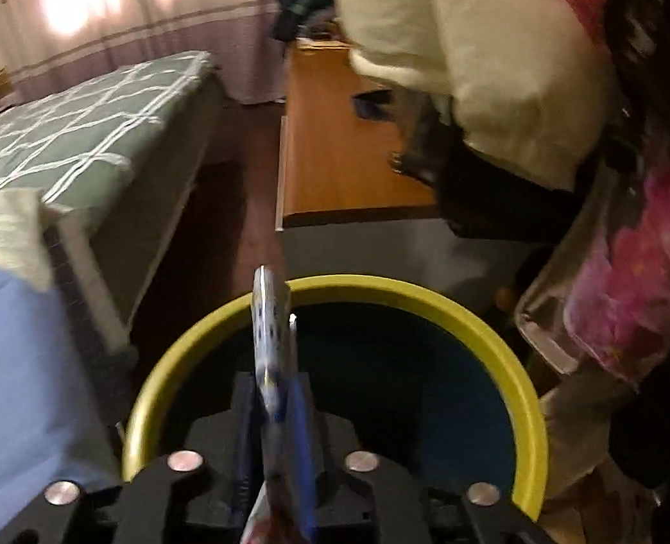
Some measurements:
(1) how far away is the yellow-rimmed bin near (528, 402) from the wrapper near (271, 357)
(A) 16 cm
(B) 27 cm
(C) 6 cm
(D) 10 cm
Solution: (A) 16 cm
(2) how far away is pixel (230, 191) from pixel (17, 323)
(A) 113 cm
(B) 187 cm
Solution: (B) 187 cm
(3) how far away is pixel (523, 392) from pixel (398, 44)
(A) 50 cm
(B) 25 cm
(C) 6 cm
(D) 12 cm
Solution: (B) 25 cm
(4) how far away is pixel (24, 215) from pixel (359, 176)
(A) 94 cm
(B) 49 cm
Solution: (B) 49 cm
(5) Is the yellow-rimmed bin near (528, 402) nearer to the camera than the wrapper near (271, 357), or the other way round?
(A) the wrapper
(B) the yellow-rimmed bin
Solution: (A) the wrapper
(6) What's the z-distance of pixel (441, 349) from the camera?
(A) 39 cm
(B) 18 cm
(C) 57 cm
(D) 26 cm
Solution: (D) 26 cm
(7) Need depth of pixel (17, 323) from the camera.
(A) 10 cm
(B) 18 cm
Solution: (B) 18 cm
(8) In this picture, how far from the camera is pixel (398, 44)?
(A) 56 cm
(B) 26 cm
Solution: (B) 26 cm
